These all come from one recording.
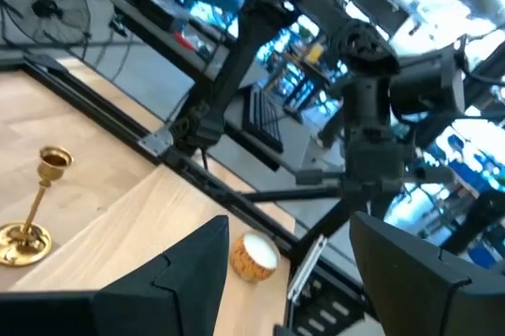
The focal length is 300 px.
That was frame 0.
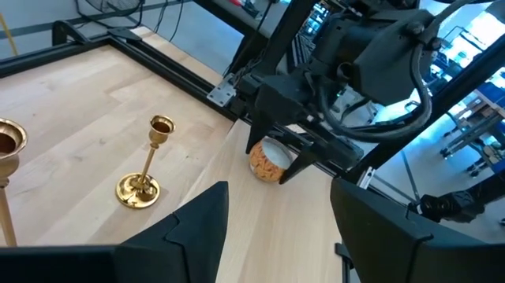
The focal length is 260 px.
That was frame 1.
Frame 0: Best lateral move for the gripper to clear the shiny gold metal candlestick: right.
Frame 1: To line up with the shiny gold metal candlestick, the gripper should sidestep left.
